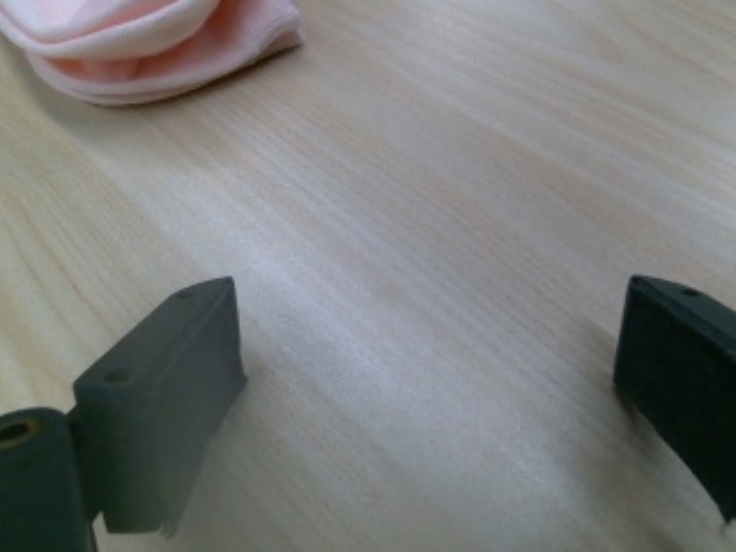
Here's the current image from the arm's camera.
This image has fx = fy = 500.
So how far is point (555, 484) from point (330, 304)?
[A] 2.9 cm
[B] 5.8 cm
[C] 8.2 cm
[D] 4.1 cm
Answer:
B
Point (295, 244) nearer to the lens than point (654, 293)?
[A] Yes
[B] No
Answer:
B
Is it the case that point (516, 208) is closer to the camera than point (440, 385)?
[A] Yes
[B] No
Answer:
B
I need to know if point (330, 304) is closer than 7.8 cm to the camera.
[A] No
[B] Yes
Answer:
A
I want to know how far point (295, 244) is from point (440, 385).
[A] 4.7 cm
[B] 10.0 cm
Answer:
A
